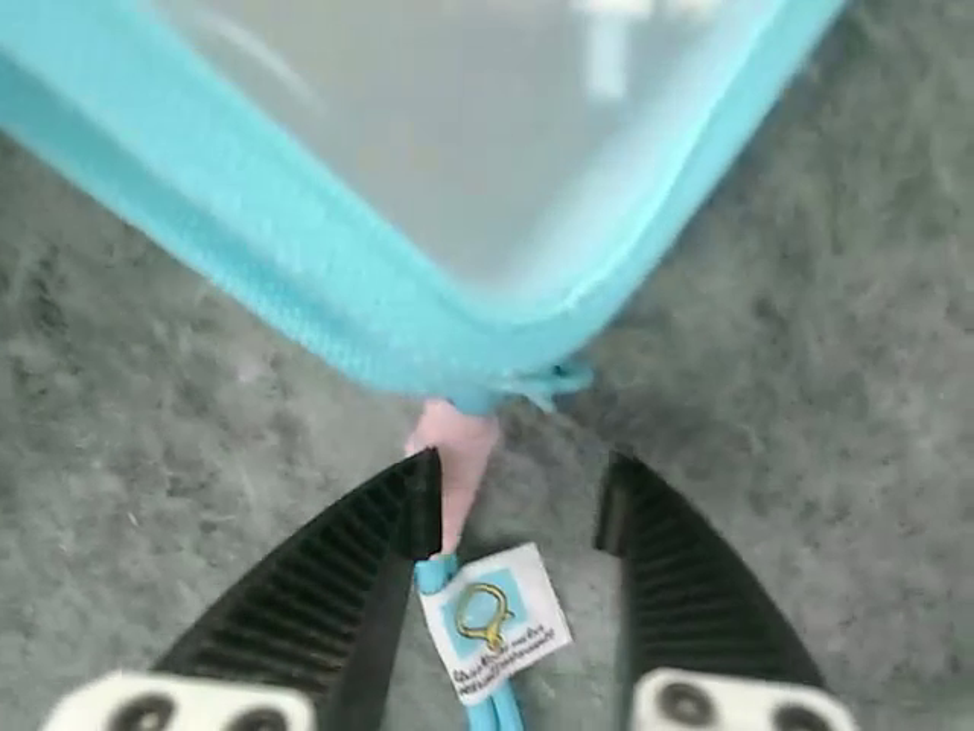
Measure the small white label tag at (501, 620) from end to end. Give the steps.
Real size: about 3.0 cm
Edge pixels: (437, 650), (554, 597)
Apparent size = sqrt((554 - 437)^2 + (650 - 597)^2) = 128 px
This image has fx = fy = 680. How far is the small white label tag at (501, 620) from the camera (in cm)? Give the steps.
Depth = focal length * real size / apparent size = 680 * 3.0 / 128 = 15.9 cm
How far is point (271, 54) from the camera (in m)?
0.132
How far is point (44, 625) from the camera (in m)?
0.154
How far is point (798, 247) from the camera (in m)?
0.143
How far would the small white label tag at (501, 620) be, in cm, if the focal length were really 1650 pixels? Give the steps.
Depth = focal length * real size / apparent size = 1650 * 3.0 / 128 = 38.7 cm
